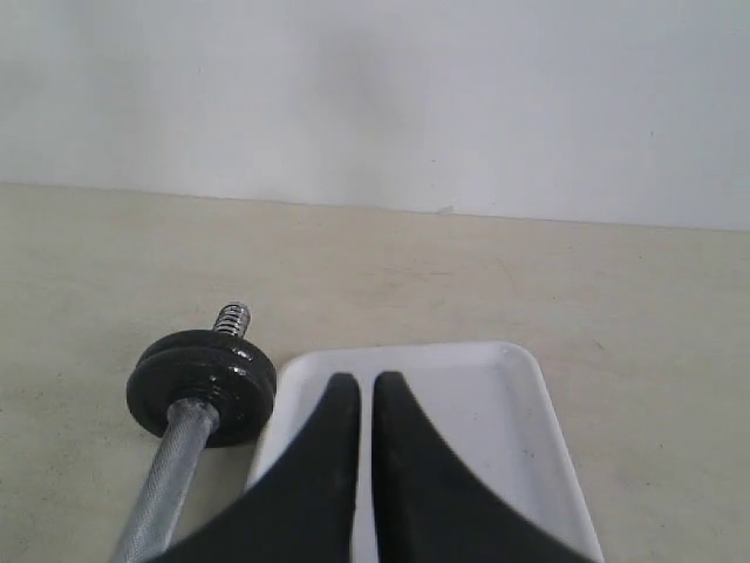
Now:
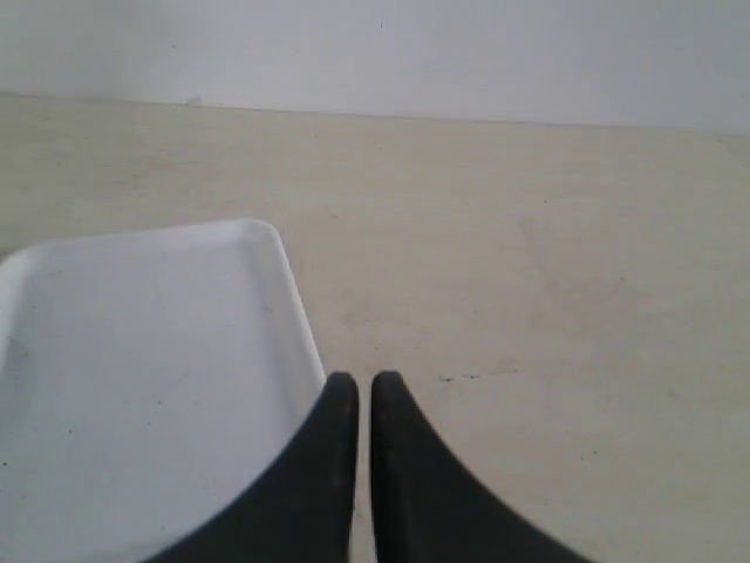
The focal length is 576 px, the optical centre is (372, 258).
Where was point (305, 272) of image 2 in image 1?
[568, 412]
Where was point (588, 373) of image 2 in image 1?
out of view
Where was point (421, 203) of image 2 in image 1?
[704, 338]
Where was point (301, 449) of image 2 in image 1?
on the gripper
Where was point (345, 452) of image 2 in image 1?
on the gripper
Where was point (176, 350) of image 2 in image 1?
hidden
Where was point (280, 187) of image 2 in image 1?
[535, 306]
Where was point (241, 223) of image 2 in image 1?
[497, 346]
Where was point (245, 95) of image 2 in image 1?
[497, 206]
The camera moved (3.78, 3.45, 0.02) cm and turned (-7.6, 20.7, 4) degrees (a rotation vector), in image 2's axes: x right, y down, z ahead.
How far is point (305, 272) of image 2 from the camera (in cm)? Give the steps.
In image 1: (568, 412)
Lens distortion: small
With the camera's turn undone = (568, 412) rotated by (7.6, -20.7, -4) degrees = (357, 320)
Disparity in x = 357 − 305 = 52 px
Pixels from centre = 357 − 372 = -15 px
Depth = (focal length × move right − pixels from centre × move ahead) / disparity = (576 × 3.78 − (-15) × 0.02) / 52 = (2177.28 − (-0.3)) / 52 = 2177.58 / 52 = 41.9 cm
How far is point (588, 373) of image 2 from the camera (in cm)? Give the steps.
In image 1: out of view, so can't triangulate
Estimated depth ≈ 35.8 cm
